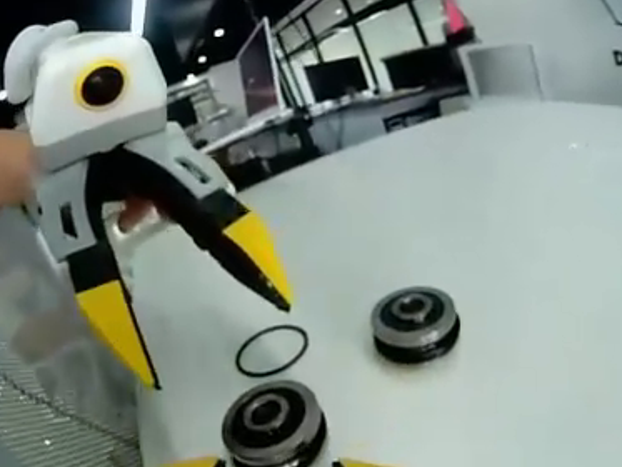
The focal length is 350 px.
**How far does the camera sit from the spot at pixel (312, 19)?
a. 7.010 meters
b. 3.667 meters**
b.

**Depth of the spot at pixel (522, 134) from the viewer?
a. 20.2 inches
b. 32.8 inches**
a.

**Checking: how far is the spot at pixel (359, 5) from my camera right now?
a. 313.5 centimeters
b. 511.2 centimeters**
a.

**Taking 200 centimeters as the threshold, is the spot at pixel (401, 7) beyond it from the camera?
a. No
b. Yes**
b.

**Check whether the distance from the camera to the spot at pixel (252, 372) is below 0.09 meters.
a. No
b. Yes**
a.

